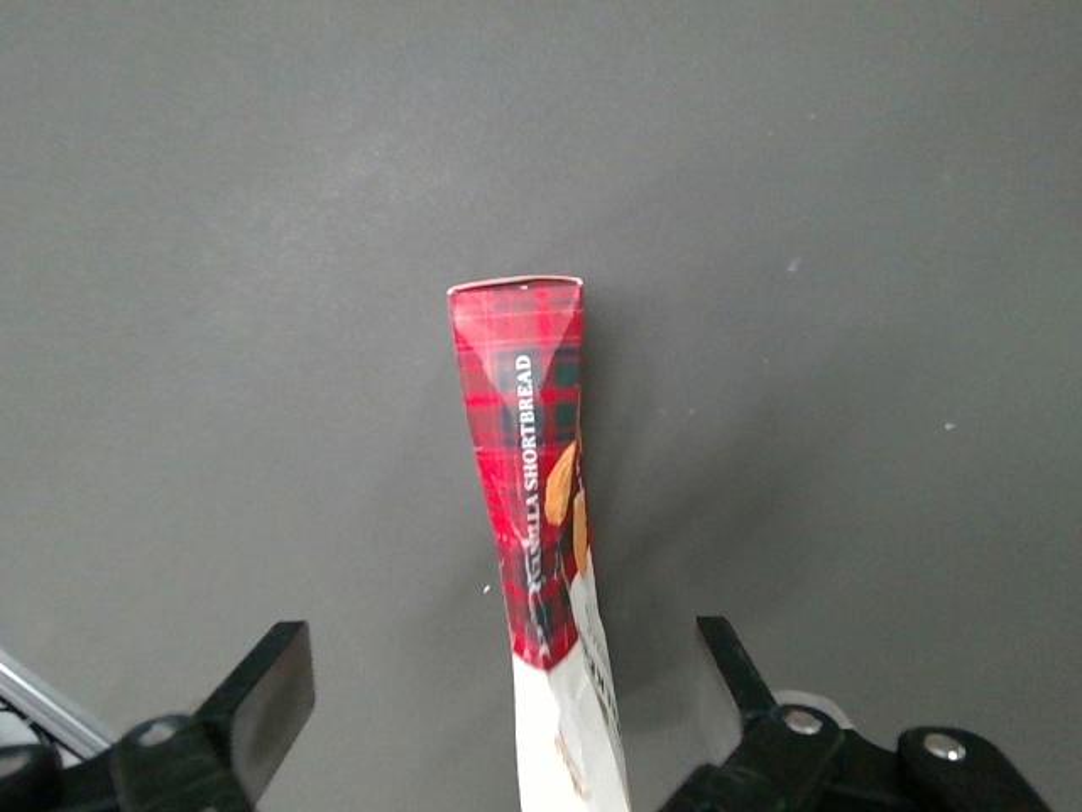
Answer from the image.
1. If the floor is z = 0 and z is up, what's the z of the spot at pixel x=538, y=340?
11.0 cm.
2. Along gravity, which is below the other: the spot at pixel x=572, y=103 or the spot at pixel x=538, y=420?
The spot at pixel x=572, y=103.
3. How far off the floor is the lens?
30.5 cm.
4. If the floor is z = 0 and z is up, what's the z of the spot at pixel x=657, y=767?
0.0 cm.
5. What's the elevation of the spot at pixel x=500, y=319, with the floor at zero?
11.1 cm.
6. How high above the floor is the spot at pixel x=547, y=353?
11.1 cm.
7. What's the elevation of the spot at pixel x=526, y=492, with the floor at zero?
11.6 cm.
